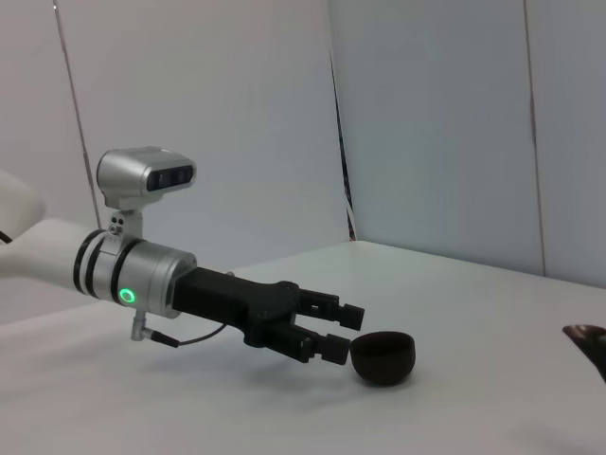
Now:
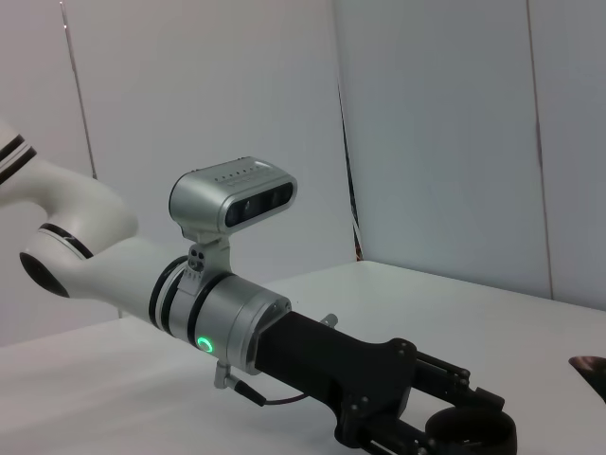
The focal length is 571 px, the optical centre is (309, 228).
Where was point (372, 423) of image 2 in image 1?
moved
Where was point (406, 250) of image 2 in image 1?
[399, 230]
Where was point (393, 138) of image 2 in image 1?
[386, 118]
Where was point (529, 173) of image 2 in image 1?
[522, 151]
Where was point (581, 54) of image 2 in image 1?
[575, 29]
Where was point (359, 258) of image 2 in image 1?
[352, 238]
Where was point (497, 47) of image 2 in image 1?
[491, 24]
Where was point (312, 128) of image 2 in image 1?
[305, 108]
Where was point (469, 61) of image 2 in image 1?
[462, 37]
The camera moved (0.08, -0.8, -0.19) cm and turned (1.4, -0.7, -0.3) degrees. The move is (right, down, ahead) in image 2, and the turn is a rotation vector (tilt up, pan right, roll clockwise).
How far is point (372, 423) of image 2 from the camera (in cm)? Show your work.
In image 1: it moved, so can't triangulate
Estimated depth ≈ 31.4 cm
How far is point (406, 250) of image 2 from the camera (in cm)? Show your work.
In image 1: (399, 230)
Lens distortion: small
Corrected for the turn = (399, 230) rotated by (-1.4, 0.7, 0.3) degrees = (406, 244)
Shift in y = 244 - 250 = -6 px, too small to triangulate
Estimated depth ≈ 88.1 cm
